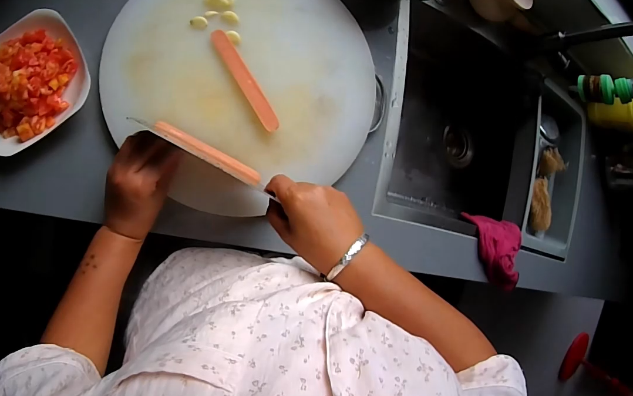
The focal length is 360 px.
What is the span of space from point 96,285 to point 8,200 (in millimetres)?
228

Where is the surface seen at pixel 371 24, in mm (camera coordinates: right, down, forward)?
(102, -275, 531)

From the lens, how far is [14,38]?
1.084ft

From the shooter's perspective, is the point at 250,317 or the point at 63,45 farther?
the point at 63,45

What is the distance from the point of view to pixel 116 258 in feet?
1.168

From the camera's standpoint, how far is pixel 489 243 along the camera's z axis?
0.642 meters

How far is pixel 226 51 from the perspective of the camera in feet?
1.413

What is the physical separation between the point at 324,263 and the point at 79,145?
356 millimetres

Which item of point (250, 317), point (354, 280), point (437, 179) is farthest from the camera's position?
point (437, 179)

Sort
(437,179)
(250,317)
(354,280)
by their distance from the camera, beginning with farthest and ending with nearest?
(437,179) > (354,280) > (250,317)

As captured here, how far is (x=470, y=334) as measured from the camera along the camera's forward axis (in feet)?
1.095

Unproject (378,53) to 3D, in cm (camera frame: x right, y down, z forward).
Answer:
(10.9, -22.7, 54.2)

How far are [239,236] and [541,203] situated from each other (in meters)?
0.725

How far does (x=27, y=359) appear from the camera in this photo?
22.6 cm

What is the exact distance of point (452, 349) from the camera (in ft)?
1.050

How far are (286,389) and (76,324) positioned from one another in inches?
10.07

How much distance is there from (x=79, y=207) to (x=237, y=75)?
0.283 m

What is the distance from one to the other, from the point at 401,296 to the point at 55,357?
0.335 metres

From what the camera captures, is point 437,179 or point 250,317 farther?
point 437,179

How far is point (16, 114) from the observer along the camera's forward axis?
1.117 ft

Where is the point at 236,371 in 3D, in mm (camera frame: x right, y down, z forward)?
(-43, 102, 192)

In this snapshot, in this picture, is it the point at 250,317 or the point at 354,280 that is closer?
the point at 250,317

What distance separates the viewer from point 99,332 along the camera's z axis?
12.33 inches
